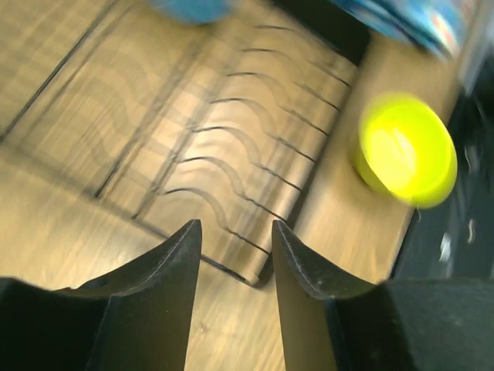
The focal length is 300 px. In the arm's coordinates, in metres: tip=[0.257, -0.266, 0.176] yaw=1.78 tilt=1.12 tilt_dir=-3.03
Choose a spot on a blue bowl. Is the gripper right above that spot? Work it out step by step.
Blue bowl: pixel (189, 11)
Where the gripper would land: (209, 244)
Error right in the image ≈ -0.032 m
Error up in the image ≈ 0.229 m
Image right, in the arm's axes = (cos(yaw), sin(yaw)) = (cos(1.78), sin(1.78)) = (-0.208, 0.978)
Image up, in the arm's axes = (-sin(yaw), cos(yaw)) = (-0.978, -0.208)
Move = error right × image right + error up × image up = -0.032 × (-0.208, 0.978) + 0.229 × (-0.978, -0.208) = (-0.217, -0.079) m
New position = tip + move = (0.257, -0.266) + (-0.217, -0.079) = (0.040, -0.345) m
Length of the move = √((-0.217)² + (-0.079)²) = 0.231 m
Lined up (within 0.02 m)? 0.231 ≥ 0.02, so no
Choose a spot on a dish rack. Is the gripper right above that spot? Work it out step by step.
Dish rack: pixel (172, 123)
Where the gripper would land: (209, 244)
Error right in the image ≈ -0.044 m
Error up in the image ≈ 0.124 m
Image right, in the arm's axes = (cos(yaw), sin(yaw)) = (cos(1.78), sin(1.78)) = (-0.208, 0.978)
Image up, in the arm's axes = (-sin(yaw), cos(yaw)) = (-0.978, -0.208)
Move = error right × image right + error up × image up = -0.044 × (-0.208, 0.978) + 0.124 × (-0.978, -0.208) = (-0.112, -0.069) m
New position = tip + move = (0.257, -0.266) + (-0.112, -0.069) = (0.145, -0.335) m
Length of the move = √((-0.112)² + (-0.069)²) = 0.132 m
Lined up (within 0.02 m)? 0.132 ≥ 0.02, so no
